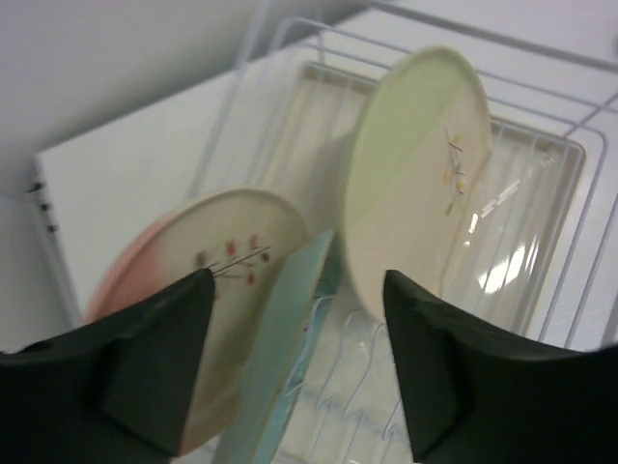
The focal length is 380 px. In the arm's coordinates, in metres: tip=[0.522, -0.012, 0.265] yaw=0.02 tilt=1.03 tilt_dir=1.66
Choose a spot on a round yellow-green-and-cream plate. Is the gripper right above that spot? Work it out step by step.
Round yellow-green-and-cream plate: pixel (410, 164)
Spot straight below the gripper: (316, 282)
Error right in the picture ≈ 0.063 m
Error up in the picture ≈ 0.084 m
Picture right, in the arm's axes = (cos(yaw), sin(yaw)) = (cos(0.02), sin(0.02)) = (1.000, 0.020)
Picture up, in the arm's axes = (-sin(yaw), cos(yaw)) = (-0.020, 1.000)
Move = error right × picture right + error up × picture up = 0.063 × (1.000, 0.020) + 0.084 × (-0.020, 1.000) = (0.061, 0.085) m
Goal = tip + move = (0.522, -0.012) + (0.061, 0.085) = (0.583, 0.073) m
Distance to move = √(0.061² + 0.085²) = 0.105 m
Lined up (within 0.02 m)? 0.105 ≥ 0.02, so no
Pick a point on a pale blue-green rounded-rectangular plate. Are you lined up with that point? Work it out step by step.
Pale blue-green rounded-rectangular plate: pixel (285, 347)
Spot straight below the gripper: (316, 282)
Error right in the picture ≈ -0.018 m
Error up in the picture ≈ -0.037 m
Picture right, in the arm's axes = (cos(yaw), sin(yaw)) = (cos(0.02), sin(0.02)) = (1.000, 0.020)
Picture up, in the arm's axes = (-sin(yaw), cos(yaw)) = (-0.020, 1.000)
Move = error right × picture right + error up × picture up = -0.018 × (1.000, 0.020) + (-0.037) × (-0.020, 1.000) = (-0.017, -0.037) m
Goal = tip + move = (0.522, -0.012) + (-0.017, -0.037) = (0.505, -0.049) m
Distance to move = √((-0.017)² + (-0.037)²) = 0.041 m
Lined up (within 0.02 m)? 0.041 ≥ 0.02, so no
